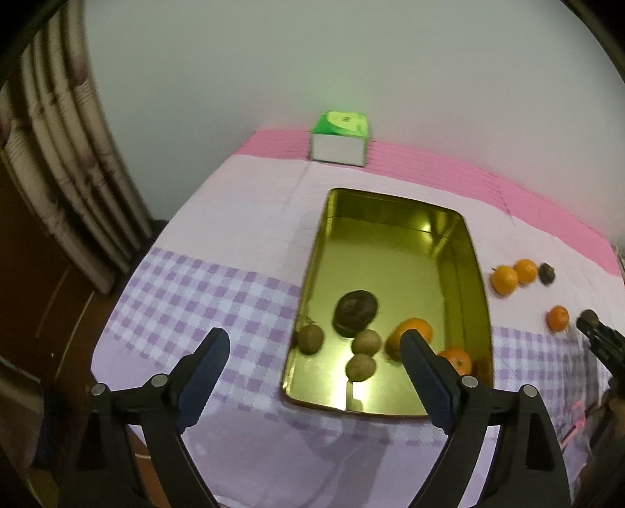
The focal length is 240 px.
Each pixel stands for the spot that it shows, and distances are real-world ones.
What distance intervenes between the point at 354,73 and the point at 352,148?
177 millimetres

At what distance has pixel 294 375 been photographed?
0.646 feet

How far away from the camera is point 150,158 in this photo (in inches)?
25.10

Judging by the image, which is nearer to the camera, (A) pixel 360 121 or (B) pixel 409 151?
(A) pixel 360 121

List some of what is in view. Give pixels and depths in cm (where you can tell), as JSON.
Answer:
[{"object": "curtain", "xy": [66, 176]}, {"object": "dark brown fruit", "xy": [355, 308], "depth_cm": 20.5}, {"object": "gold tin", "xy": [390, 201], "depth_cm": 27.3}, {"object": "green tissue box", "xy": [339, 136], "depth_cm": 35.5}]

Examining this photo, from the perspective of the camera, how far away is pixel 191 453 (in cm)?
14.6

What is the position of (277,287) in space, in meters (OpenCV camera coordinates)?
(-0.038, 0.024, 0.249)

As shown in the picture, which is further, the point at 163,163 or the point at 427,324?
the point at 163,163

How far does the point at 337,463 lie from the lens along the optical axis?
150mm

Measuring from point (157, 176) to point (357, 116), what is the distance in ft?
2.401

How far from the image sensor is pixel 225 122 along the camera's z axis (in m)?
0.502

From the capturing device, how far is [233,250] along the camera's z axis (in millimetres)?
279

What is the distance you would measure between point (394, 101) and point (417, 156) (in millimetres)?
126

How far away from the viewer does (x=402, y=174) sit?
1.273 feet

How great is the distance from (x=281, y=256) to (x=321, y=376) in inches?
5.48

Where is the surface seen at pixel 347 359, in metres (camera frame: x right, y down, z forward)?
(0.031, 0.086, 0.206)

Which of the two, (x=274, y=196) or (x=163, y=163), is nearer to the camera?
(x=274, y=196)

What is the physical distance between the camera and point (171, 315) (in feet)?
0.744
